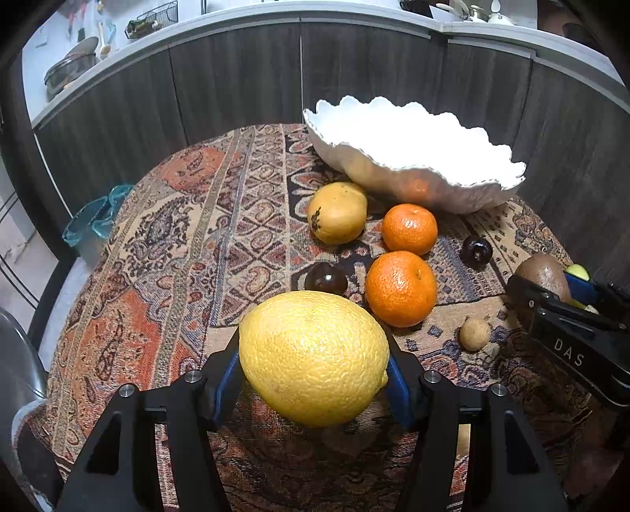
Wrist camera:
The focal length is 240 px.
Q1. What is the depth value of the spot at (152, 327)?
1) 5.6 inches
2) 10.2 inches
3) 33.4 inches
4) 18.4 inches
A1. 1

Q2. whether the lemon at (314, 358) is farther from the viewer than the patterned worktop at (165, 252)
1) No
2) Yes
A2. 1

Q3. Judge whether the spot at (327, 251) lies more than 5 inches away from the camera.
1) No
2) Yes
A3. 2

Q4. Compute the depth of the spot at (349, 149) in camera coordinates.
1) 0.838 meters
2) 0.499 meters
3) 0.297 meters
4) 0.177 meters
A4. 4

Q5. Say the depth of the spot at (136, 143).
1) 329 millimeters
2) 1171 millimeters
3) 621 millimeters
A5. 3

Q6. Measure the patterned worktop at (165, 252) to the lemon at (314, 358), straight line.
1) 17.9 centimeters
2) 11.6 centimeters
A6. 1

